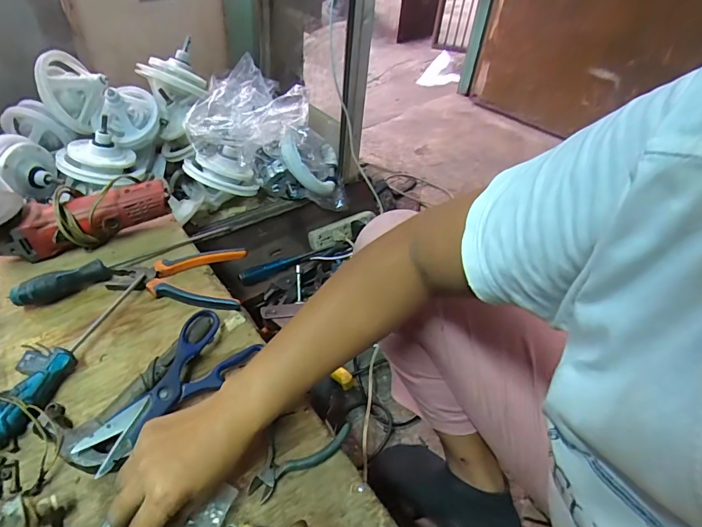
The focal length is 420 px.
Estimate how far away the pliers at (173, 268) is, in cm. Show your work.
Opposite edges: (105, 286), (246, 251)
Physical size across the view ≈ 20.2 cm
Size in pixels = √((246 − 105)² + (286 − 251)²) = 145 px
Depth = focal length × physical size ÷ size in pixels = 420 × 20.2 ÷ 145 = 58.5 cm
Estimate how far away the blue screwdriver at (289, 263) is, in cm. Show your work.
Opposite edges: (239, 280), (350, 245)
Physical size across the view ≈ 25.5 cm
Size in pixels = √((350 − 239)² + (280 − 245)²) = 116 px
Depth = focal length × physical size ÷ size in pixels = 420 × 25.5 ÷ 116 = 92.3 cm
